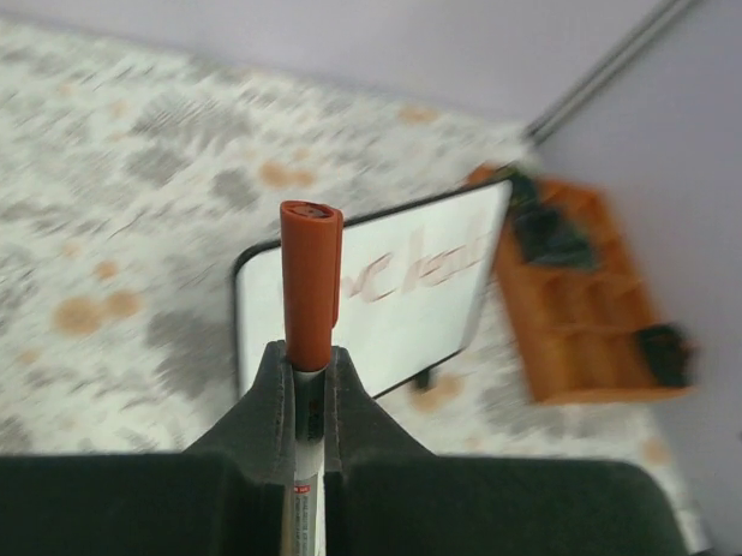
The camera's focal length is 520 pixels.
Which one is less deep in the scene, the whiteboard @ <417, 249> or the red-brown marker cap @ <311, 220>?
the red-brown marker cap
